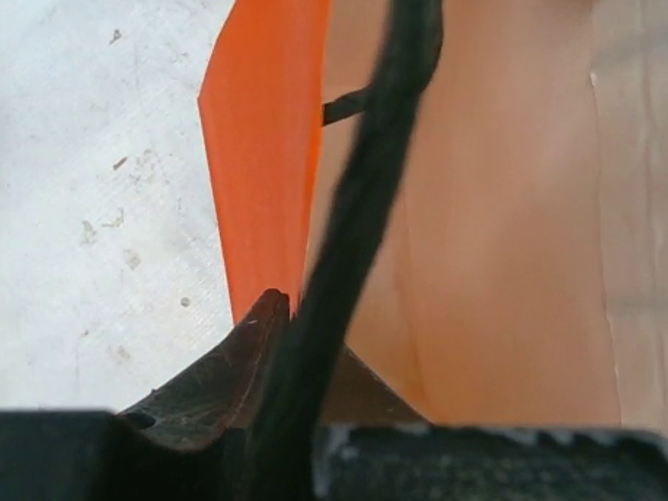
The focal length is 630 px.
If you measured from the camera, would the spot at (595, 500) or the spot at (147, 31) be closer?
Answer: spot at (595, 500)
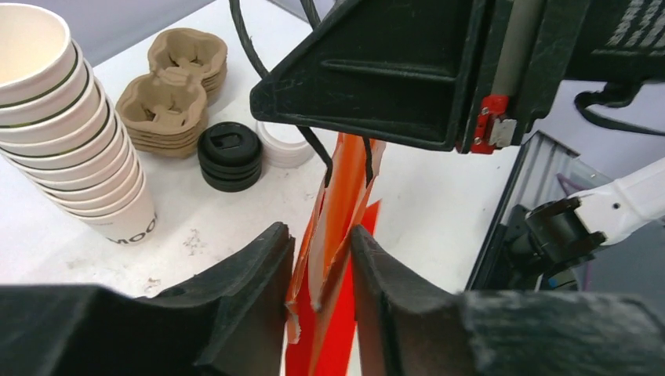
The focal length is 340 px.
If you measured from the camera, would the spot at (285, 45) or the spot at (628, 314) be closer?
Answer: spot at (628, 314)
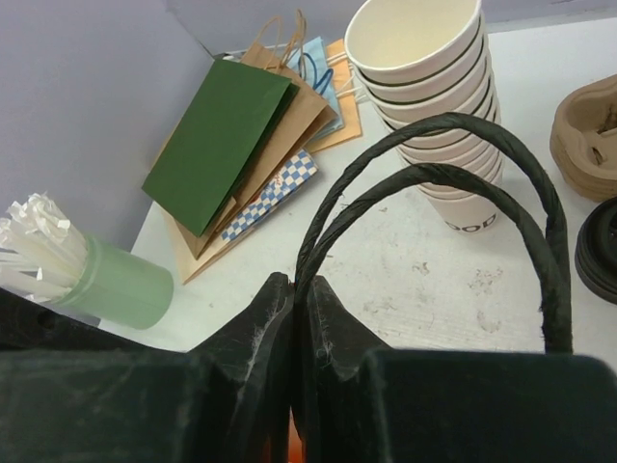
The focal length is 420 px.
If you measured from the camera, would the spot at (495, 344) or the spot at (463, 43) be closer?
Answer: spot at (463, 43)
